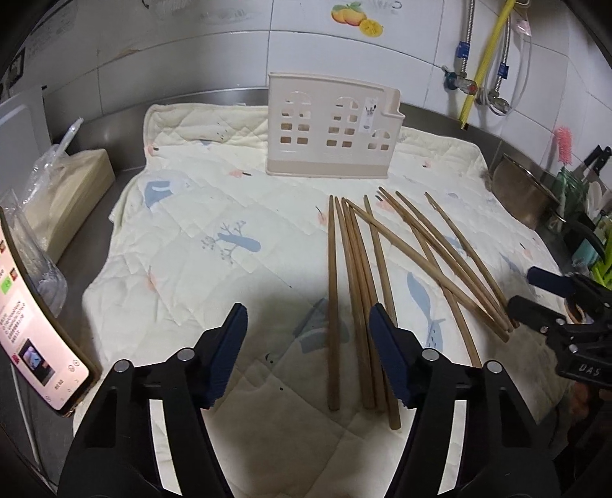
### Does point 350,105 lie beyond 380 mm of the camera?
no

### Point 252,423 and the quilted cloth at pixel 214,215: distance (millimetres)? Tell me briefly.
The distance of point 252,423 from the quilted cloth at pixel 214,215 is about 209 mm.

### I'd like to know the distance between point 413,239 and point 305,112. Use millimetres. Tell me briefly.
The distance of point 413,239 from point 305,112 is about 203 mm.

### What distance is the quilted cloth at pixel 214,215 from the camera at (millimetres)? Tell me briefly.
The distance from the camera to the quilted cloth at pixel 214,215 is 246 mm.

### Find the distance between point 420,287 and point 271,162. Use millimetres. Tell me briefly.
The vector from point 420,287 to point 271,162 has a length of 247 mm.

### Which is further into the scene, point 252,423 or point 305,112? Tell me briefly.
Out of point 252,423 and point 305,112, the one further from the camera is point 305,112.

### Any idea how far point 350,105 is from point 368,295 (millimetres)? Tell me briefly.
The straight-line distance between point 350,105 and point 368,295 is 230 mm.

